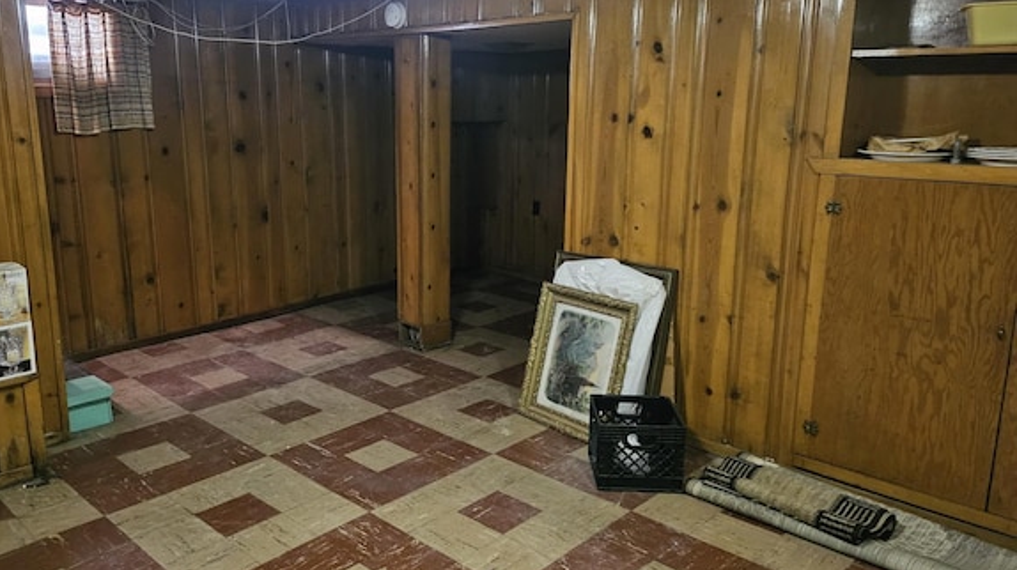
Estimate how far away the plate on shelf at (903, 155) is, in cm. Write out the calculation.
Edges: (858, 154), (950, 157)
Actual span ~ 31.6 cm
Apparent span = sqrt((950 - 858)**2 + (157 - 154)**2) = 92 px
Focal length ~ 770 px
Distance = focal length * actual span / apparent span = 770 * 31.6 / 92 = 264.5 cm
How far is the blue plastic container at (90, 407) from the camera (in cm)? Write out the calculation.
Edges: (89, 374), (89, 430)
Actual span ~ 25.4 cm
Apparent span = 430 - 374 = 56 px
Distance = focal length * actual span / apparent span = 770 * 25.4 / 56 = 349.2 cm
